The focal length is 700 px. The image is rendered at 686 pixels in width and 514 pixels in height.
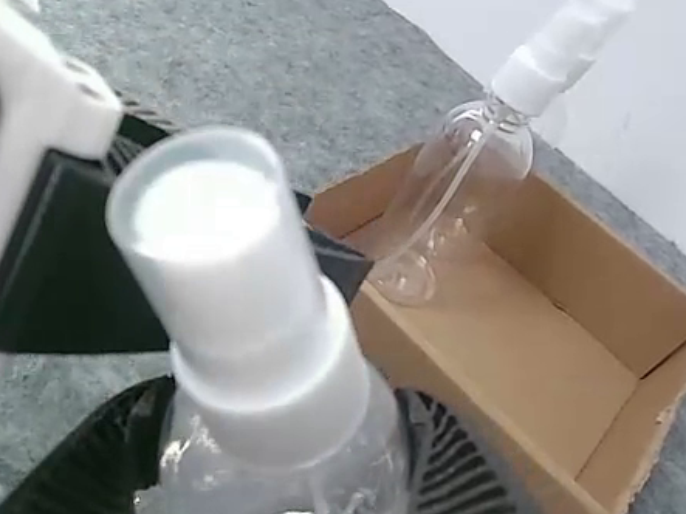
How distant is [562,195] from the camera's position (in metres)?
0.36

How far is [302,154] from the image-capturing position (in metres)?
0.38

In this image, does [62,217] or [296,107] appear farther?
[296,107]

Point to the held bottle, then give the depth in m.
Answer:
[259,503], 0.104 m

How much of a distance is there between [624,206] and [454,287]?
20.5 cm

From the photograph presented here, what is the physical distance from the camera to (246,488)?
103mm

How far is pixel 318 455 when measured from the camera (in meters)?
0.10

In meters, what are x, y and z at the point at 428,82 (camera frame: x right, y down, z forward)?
(0.057, -0.118, 0.484)

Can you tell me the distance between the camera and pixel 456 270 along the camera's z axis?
0.35 meters

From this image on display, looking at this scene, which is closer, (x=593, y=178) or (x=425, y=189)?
(x=425, y=189)

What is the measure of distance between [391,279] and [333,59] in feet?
0.63

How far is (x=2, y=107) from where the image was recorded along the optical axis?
0.241 ft

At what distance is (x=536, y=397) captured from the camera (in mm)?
317

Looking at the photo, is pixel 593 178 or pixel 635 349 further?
pixel 593 178

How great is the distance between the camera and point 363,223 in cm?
35.1

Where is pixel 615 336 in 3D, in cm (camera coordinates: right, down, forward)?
(13.1, 3.8, 35.4)

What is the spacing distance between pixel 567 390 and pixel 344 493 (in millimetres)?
245

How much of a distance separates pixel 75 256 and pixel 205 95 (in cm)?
31.4
